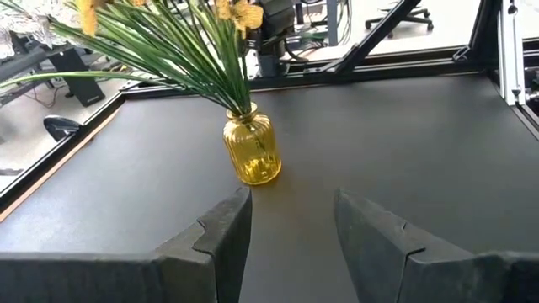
From the image, the width of the vase at pixel 248,131 is estimated at 6 centimeters.
